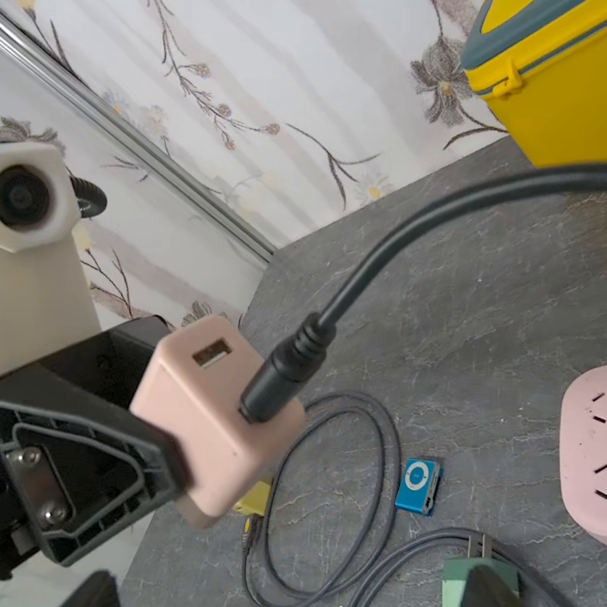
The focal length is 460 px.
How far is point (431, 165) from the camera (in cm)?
65.2
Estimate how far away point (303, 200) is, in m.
0.824
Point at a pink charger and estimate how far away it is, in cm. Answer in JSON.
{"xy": [215, 422], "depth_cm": 11.8}
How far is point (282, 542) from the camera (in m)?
0.472
